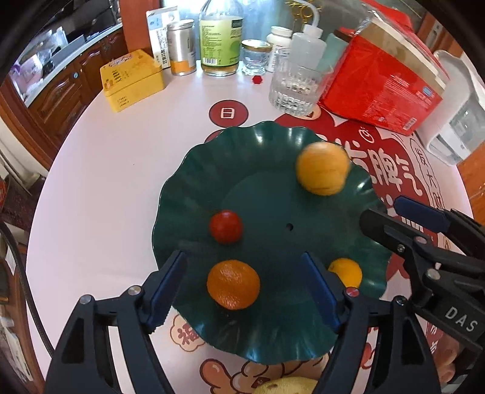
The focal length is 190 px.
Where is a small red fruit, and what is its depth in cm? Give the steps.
Pixel: (224, 226)
Endpoints: (218, 212), (233, 243)
Size in the image = sqrt((233 - 218)^2 + (243 - 212)^2) = 34 px
Actual size ≈ 2.8 cm
Depth = focal length * actual size / size in the image = 190 * 2.8 / 34 = 15.6 cm
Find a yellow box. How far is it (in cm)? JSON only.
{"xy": [132, 77], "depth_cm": 20.4}
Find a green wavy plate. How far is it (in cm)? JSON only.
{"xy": [243, 171], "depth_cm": 19.0}
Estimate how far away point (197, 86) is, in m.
0.266
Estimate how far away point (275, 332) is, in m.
0.131
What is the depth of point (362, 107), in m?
0.232
